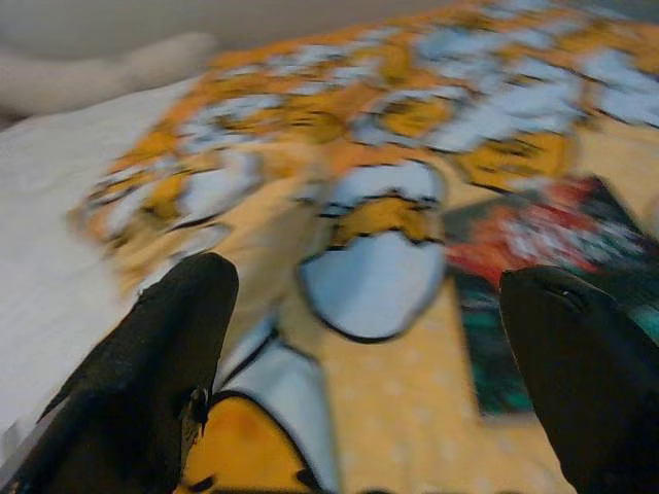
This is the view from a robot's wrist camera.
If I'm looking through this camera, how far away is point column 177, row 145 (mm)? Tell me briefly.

The depth is 735 millimeters.

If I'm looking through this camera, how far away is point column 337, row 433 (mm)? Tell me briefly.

It's about 261 millimeters away.

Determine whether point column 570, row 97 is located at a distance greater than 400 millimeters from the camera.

yes

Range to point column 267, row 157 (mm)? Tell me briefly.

Close to 451 millimeters.

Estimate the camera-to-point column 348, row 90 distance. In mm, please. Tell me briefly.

It's 762 millimeters away.

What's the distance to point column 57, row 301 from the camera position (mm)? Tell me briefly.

Somewhere near 461 millimeters.

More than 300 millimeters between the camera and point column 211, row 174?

yes

